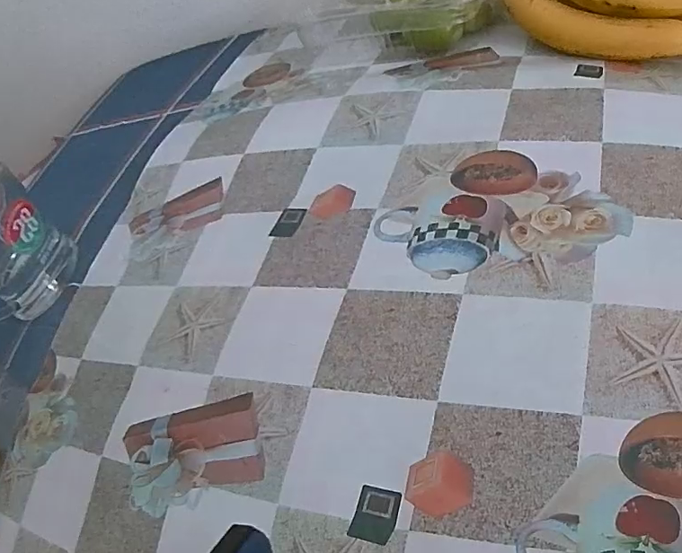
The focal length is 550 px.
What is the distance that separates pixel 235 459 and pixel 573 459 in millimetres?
162

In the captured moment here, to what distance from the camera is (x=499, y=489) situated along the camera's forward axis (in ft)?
0.68

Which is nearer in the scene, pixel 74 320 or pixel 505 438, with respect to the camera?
pixel 505 438

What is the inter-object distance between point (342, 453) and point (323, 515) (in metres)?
0.03

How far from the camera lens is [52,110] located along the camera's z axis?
841mm

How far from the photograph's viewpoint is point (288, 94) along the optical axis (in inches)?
18.28

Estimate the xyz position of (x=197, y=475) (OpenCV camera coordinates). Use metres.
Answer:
(-0.078, 0.097, 0.266)

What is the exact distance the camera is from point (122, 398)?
0.32 metres

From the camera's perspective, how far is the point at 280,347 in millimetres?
296

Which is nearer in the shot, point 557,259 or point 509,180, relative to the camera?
point 557,259

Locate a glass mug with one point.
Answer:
(13, 249)

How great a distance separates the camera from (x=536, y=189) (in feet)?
0.99

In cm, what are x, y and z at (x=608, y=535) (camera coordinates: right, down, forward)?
(9.9, 9.9, 17.6)

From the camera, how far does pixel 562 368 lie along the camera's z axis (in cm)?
22.9

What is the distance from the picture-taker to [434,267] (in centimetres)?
29.2

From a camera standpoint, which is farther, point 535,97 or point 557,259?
point 535,97

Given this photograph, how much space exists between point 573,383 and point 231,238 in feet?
0.79

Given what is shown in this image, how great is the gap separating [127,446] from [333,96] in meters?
0.30
